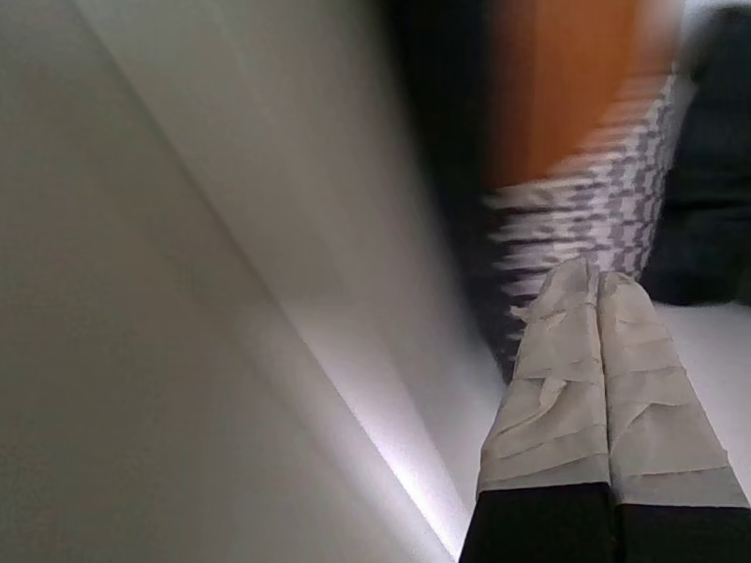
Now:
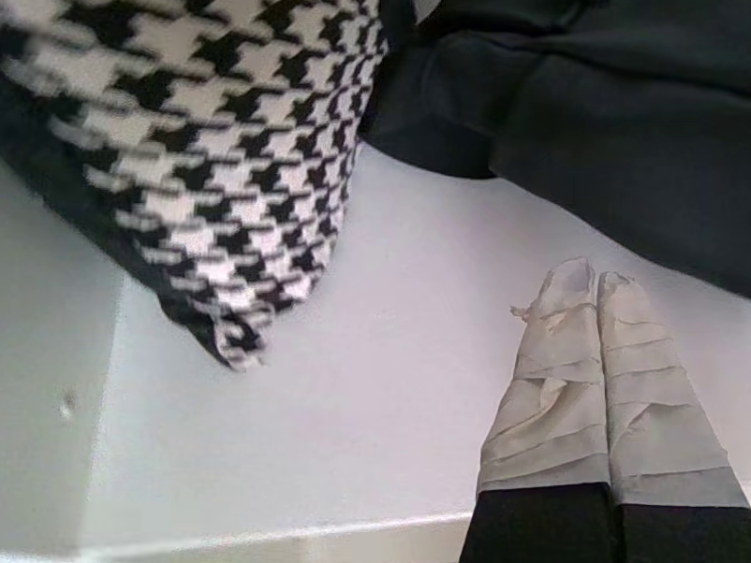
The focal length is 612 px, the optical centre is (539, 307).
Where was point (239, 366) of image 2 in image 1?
hidden
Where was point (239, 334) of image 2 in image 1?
hidden
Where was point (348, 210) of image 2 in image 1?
hidden
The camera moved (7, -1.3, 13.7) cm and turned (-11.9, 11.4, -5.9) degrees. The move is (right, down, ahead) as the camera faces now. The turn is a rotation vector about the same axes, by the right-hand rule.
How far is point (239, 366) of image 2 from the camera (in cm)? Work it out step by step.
Same point in image 1: hidden, so can't triangulate
Depth ≈ 28.1 cm
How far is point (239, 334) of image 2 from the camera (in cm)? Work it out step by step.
Same point in image 1: hidden, so can't triangulate
Depth ≈ 27.1 cm
